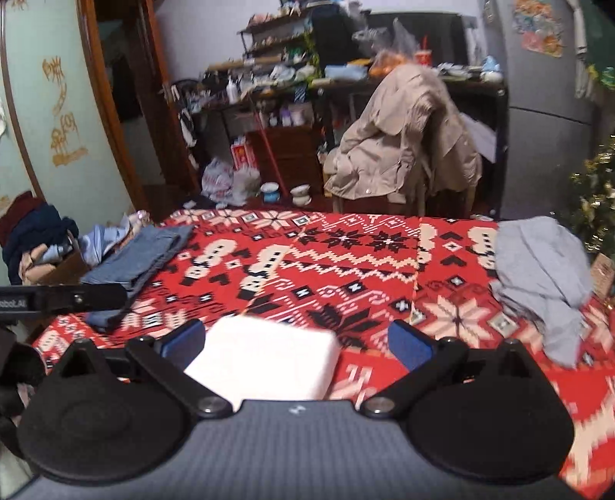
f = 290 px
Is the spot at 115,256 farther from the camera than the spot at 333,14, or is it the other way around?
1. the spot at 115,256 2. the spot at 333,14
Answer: 2
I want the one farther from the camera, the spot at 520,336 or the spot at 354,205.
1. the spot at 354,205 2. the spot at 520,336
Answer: 1
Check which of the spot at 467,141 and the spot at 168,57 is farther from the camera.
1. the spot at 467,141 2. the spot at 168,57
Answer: 2
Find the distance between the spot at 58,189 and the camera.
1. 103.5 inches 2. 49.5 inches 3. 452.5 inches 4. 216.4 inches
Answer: 2
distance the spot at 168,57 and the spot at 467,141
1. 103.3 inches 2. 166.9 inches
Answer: 1
